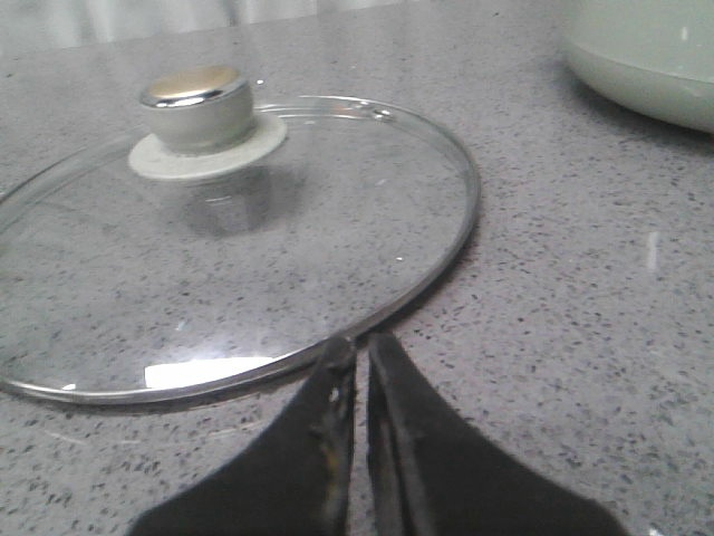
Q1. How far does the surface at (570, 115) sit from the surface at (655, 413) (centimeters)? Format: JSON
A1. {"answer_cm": 20.6}

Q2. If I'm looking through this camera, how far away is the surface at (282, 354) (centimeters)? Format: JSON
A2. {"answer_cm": 18.8}

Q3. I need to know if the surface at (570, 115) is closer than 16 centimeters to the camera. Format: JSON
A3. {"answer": false}

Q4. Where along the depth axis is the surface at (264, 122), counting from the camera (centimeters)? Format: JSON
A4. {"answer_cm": 25.7}

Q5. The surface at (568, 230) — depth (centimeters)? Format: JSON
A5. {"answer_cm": 22.6}

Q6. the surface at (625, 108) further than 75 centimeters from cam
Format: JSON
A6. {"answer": false}

